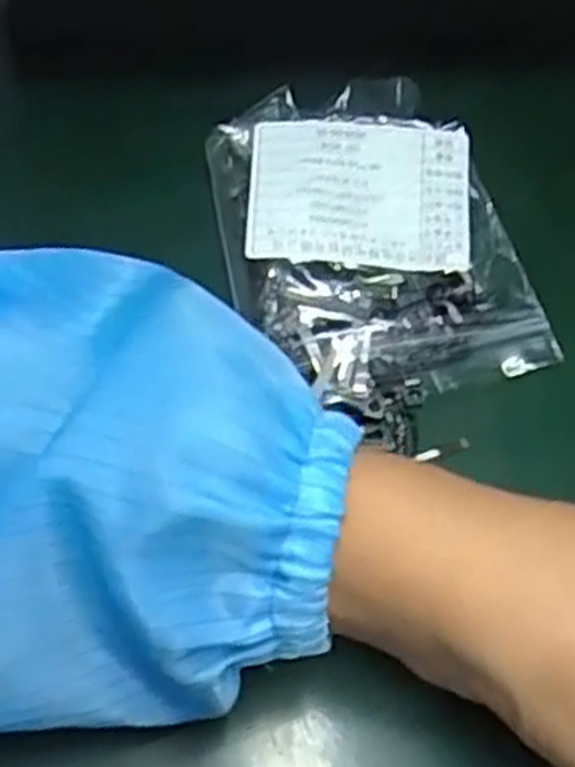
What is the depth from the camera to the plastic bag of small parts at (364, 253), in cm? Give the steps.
Edge pixels: (267, 96), (411, 424)
True span parallel to the image plane ≈ 11.4 cm
Apparent span = √((411 - 267)² + (424 - 96)²) = 358 px
Focal length ≈ 950 px
Depth = focal length · true span / apparent span = 950 · 11.4 / 358 = 30.3 cm
